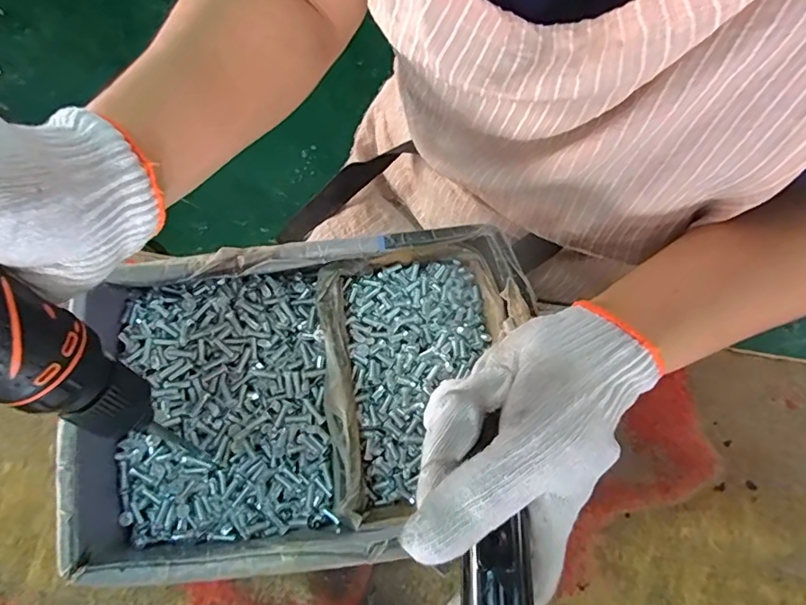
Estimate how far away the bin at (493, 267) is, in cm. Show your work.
Edges: (80, 317), (527, 278)
Real size ≈ 27.2 cm
Size in pixels = √((527 − 80)² + (317 − 278)²) = 449 px
Focal length ≈ 510 px
Distance = focal length × real size / size in pixels = 510 × 27.2 / 449 = 30.9 cm
